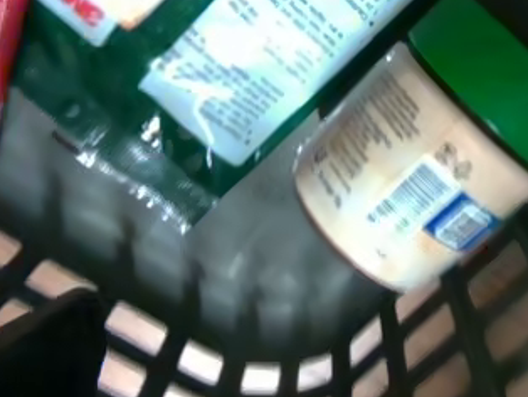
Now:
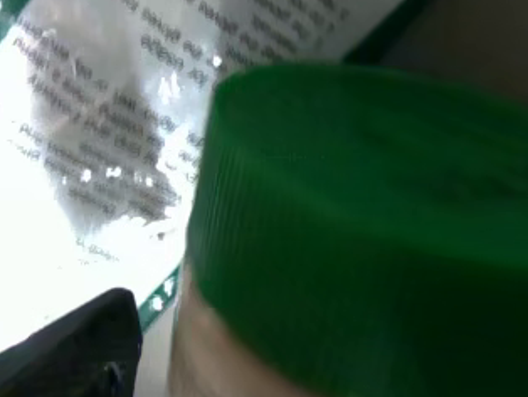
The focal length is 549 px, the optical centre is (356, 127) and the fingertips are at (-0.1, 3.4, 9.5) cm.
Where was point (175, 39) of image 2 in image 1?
out of view
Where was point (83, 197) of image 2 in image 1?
[269, 52]
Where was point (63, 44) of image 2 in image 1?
out of view
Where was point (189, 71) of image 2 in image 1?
out of view
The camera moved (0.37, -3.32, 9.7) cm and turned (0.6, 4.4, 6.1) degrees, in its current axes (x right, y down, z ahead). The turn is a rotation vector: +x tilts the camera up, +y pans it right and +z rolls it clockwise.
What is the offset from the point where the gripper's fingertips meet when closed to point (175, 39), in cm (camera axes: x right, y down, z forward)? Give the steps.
In image 1: out of view, so can't triangulate
Depth by eye: about 9.8 cm
Right of the camera = (x - centre x) * depth / focal length = (175 - 356) * 9.8 / 549 = -3.2 cm
Down from the camera = (y - centre y) * depth / focal length = (39 - 127) * 9.8 / 549 = -1.6 cm
Offset = (right, down, depth) - fingertips = (-3.2, -1.6, 9.8) - (-0.1, 3.4, 9.5) = (-3.1, -5.0, 0.3) cm
Would the fingertips close on that exact spot? no
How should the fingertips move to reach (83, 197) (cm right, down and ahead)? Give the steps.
In image 1: (269, 52)
Lens distortion: small
With the camera's turn undone = (269, 52) rotated by (-0.6, -4.4, -6.1) degrees = (218, 69)
Disparity in x = 218 - 83 = 135 px
Pixels from centre = 218 - 356 = -138 px
Depth = (focal length * move right - pixels from centre * move ahead) / disparity = (549 * 0.37 - (-138) * 9.7) / 135 = (203.13 - (-1338.6)) / 135 = 1541.73 / 135 = 11.4 cm
Right of the camera = (x - centre x) * depth / focal length = (83 - 356) * 11.4 / 549 = -5.7 cm
Down from the camera = (y - centre y) * depth / focal length = (197 - 127) * 11.4 / 549 = 1.5 cm
Offset = (right, down, depth) - fingertips = (-5.7, 1.5, 11.4) - (-0.1, 3.4, 9.5) = (-5.6, -1.9, 1.9) cm
Would the fingertips close on that exact spot? no
